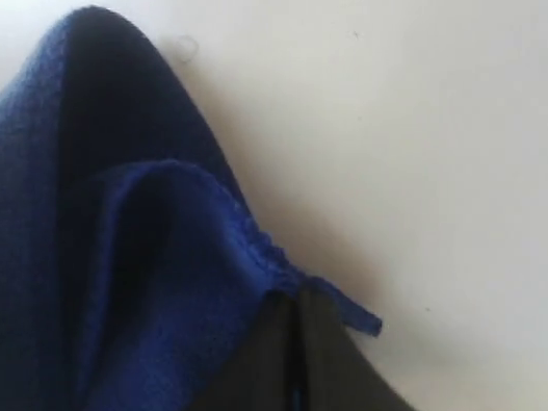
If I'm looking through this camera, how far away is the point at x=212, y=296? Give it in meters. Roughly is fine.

roughly 0.14 m

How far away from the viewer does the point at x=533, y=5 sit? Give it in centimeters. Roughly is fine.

roughly 12 cm

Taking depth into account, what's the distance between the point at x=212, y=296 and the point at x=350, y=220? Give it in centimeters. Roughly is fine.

roughly 4 cm

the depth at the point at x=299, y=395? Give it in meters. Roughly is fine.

roughly 0.10 m

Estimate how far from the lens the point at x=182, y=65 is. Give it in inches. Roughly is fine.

roughly 6 in

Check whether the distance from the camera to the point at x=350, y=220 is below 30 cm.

yes

